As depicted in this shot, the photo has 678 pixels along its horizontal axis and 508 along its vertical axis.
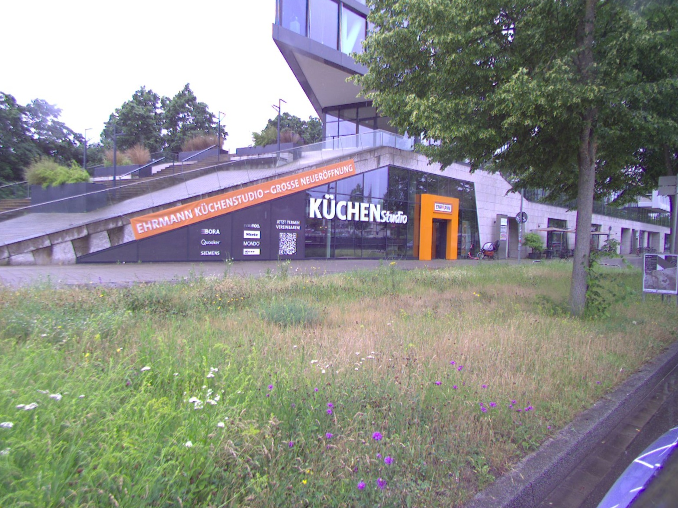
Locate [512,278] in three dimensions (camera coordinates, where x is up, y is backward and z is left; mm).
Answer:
(-709, -13744, -5316)

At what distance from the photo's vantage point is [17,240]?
13244 millimetres

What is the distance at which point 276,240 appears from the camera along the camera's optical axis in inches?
784

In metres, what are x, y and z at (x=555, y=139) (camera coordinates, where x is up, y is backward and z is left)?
(2.00, -8.11, -3.90)

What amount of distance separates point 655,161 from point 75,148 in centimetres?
4557

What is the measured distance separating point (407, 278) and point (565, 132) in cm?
554

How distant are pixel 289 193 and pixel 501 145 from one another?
1155 cm

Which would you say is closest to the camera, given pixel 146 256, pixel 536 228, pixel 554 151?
pixel 554 151

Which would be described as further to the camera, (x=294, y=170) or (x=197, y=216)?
(x=294, y=170)

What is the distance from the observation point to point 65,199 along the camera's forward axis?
14.4 m

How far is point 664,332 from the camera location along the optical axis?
687 centimetres

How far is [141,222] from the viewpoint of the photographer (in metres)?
15.7

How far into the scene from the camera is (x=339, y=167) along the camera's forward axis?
22362 mm

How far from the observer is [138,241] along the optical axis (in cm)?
1564

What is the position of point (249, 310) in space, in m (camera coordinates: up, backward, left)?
(-0.83, -6.47, 1.38)

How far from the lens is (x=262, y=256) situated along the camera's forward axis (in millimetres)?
19489

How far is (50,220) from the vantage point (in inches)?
554

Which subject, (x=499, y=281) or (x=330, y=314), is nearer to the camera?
(x=330, y=314)

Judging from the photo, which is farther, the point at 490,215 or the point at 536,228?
the point at 536,228

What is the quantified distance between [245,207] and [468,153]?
1111 cm

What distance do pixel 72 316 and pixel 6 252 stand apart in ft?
37.0

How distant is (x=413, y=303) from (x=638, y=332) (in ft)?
11.2

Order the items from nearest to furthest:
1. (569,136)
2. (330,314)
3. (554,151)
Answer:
1. (330,314)
2. (569,136)
3. (554,151)
